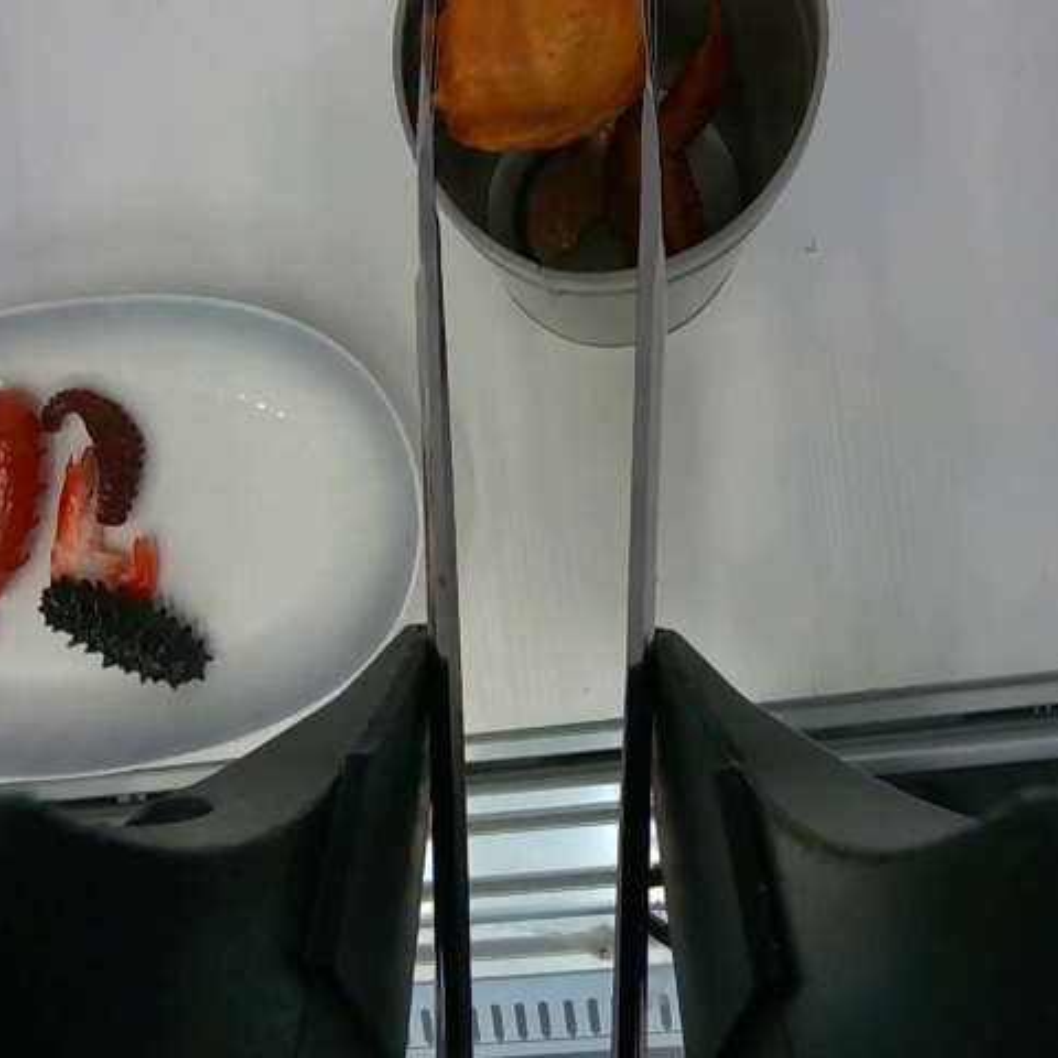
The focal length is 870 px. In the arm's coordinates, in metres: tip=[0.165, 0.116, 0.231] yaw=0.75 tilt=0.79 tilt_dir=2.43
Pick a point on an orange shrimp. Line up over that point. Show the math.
Orange shrimp: pixel (82, 556)
Spot straight below the gripper: (608, 536)
Offset right in the image ≈ -0.226 m
Offset up in the image ≈ -0.007 m
Image right, in the arm's axes = (cos(yaw), sin(yaw)) = (cos(0.75), sin(0.75)) = (0.732, 0.682)
Image up, in the arm's axes = (-sin(yaw), cos(yaw)) = (-0.682, 0.732)
Move = offset right × image right + offset up × image up = -0.226 × (0.732, 0.682) + (-0.007) × (-0.682, 0.732) = (-0.161, -0.159) m
Goal = tip + move = (0.165, 0.116) + (-0.161, -0.159) = (0.004, -0.043) m
Distance to move = √((-0.161)² + (-0.159)²) = 0.226 m
Lined up to begin with (within 0.02 m)? 0.226 ≥ 0.02, so no
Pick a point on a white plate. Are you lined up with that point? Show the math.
White plate: pixel (283, 512)
Spot straight below the gripper: (608, 536)
Offset right in the image ≈ -0.139 m
Offset up in the image ≈ 0.012 m
Image right, in the arm's axes = (cos(yaw), sin(yaw)) = (cos(0.75), sin(0.75)) = (0.732, 0.682)
Image up, in the arm's axes = (-sin(yaw), cos(yaw)) = (-0.682, 0.732)
Move = offset right × image right + offset up × image up = -0.139 × (0.732, 0.682) + 0.012 × (-0.682, 0.732) = (-0.110, -0.086) m
Goal = tip + move = (0.165, 0.116) + (-0.110, -0.086) = (0.055, 0.030) m
Distance to move = √((-0.110)² + (-0.086)²) = 0.140 m
Lined up (within 0.02 m)? 0.140 ≥ 0.02, so no
